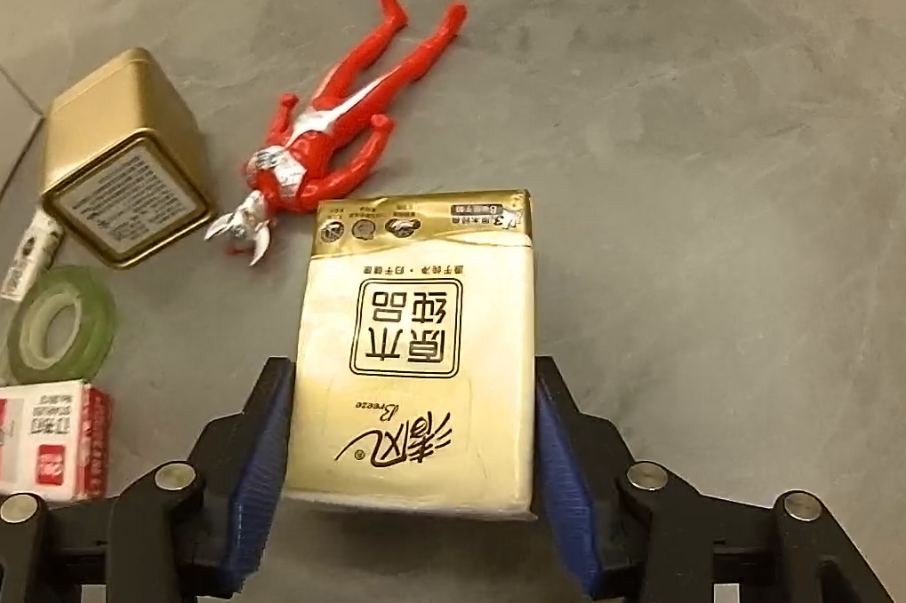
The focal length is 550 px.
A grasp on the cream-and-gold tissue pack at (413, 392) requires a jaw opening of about 5 centimeters.
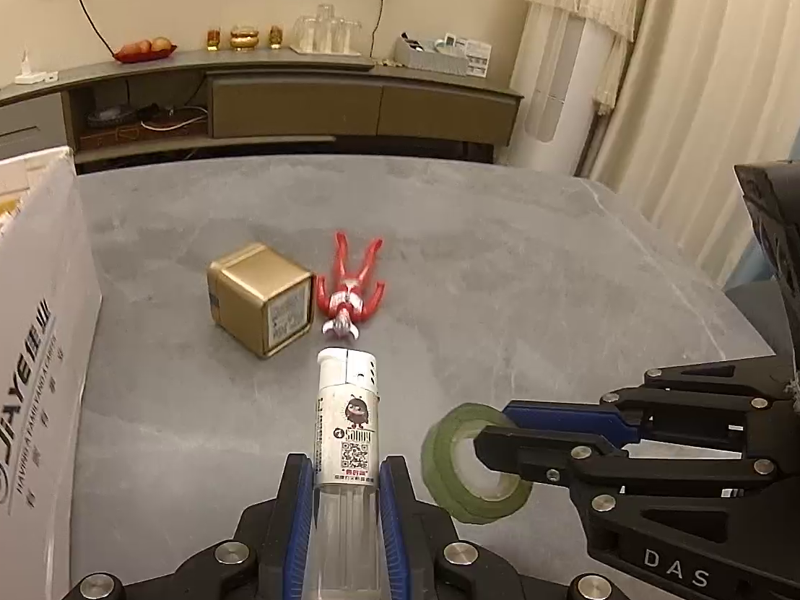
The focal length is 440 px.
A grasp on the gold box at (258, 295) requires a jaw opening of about 7 centimeters.
